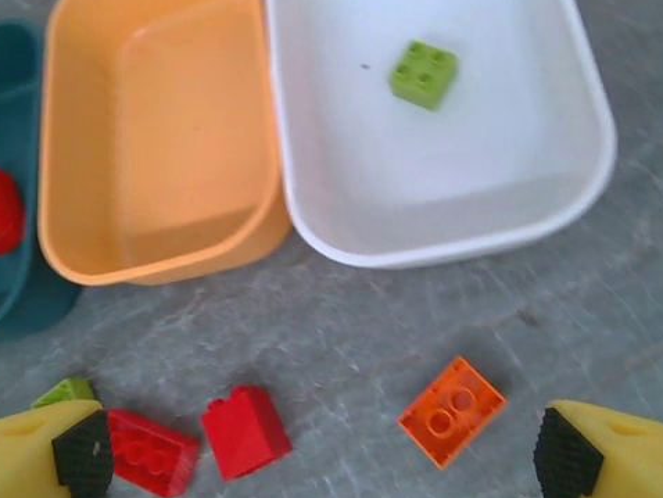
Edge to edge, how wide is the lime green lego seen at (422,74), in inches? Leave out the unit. 1.4
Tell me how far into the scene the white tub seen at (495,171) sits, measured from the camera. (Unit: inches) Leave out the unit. 12.7
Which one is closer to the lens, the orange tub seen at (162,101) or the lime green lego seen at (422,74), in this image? lime green lego
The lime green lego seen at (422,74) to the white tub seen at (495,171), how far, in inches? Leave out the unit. 2.9
